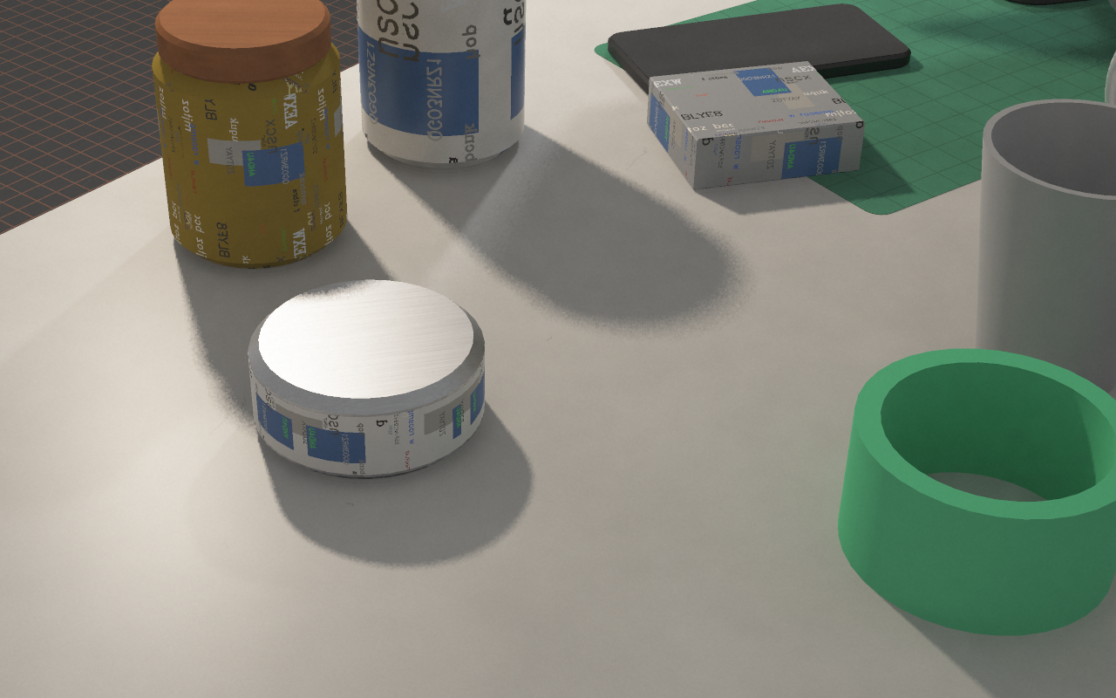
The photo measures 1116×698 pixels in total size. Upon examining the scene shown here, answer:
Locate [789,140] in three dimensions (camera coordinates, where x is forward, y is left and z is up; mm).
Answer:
(795, -105, 95)

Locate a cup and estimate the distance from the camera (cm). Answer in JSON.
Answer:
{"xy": [1050, 236], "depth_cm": 61.8}

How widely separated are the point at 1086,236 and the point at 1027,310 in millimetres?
41

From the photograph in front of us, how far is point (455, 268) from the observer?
0.735 m

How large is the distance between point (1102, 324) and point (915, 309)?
95 mm

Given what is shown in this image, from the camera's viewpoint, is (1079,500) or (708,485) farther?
(708,485)

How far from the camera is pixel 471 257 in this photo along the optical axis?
0.743m

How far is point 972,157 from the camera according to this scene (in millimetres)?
830

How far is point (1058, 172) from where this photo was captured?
2.220ft

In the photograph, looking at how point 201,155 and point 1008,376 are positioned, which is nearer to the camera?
point 1008,376

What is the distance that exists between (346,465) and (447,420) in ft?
0.126

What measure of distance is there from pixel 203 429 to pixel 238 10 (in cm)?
17.9

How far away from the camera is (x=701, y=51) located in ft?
2.963

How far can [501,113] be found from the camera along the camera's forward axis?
800mm

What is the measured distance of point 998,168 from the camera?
624 millimetres

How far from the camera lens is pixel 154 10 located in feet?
9.787

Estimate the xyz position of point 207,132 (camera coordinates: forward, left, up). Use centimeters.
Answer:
(69.0, 13.9, 8.6)

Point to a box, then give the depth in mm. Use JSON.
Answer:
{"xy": [753, 125], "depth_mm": 795}

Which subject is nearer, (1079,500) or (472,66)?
(1079,500)
